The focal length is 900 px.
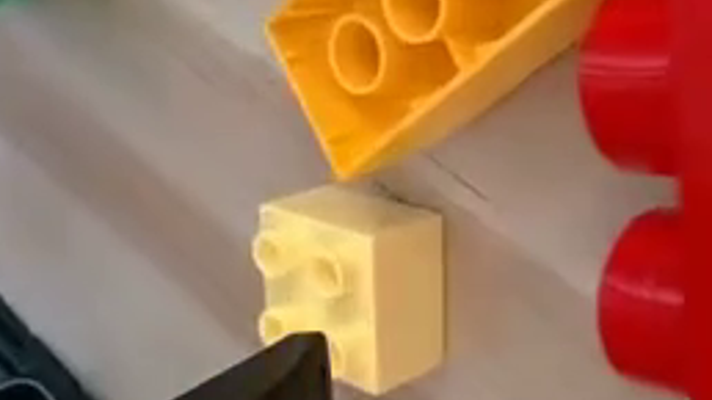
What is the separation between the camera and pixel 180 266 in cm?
25.1

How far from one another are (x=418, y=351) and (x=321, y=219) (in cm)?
3.2

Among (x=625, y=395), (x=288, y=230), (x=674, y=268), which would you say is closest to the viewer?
(x=674, y=268)

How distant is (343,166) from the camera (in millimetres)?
157

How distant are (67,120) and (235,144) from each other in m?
0.076

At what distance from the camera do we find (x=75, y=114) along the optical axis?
0.890 ft

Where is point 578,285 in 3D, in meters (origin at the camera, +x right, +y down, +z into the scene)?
(0.039, 0.015, 0.156)

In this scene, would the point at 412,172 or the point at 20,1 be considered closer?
the point at 412,172

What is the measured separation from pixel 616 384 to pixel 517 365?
22 millimetres

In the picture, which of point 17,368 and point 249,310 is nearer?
point 249,310

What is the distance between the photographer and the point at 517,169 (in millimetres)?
161

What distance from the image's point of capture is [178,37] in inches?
8.95

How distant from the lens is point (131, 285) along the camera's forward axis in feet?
0.895

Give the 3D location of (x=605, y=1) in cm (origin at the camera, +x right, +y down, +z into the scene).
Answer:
(3.3, -2.6, 11.7)

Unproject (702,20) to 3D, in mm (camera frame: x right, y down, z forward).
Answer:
(39, -20, 97)

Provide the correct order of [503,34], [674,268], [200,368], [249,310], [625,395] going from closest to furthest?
[674,268] → [503,34] → [625,395] → [249,310] → [200,368]

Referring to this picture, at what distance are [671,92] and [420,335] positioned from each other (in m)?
0.089

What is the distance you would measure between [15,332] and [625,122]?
27.1 centimetres

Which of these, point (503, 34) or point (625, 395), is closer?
point (503, 34)

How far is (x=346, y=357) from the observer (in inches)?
6.76

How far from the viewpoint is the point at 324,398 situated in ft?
0.349

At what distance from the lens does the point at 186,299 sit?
25.2 centimetres

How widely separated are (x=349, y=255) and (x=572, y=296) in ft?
0.136
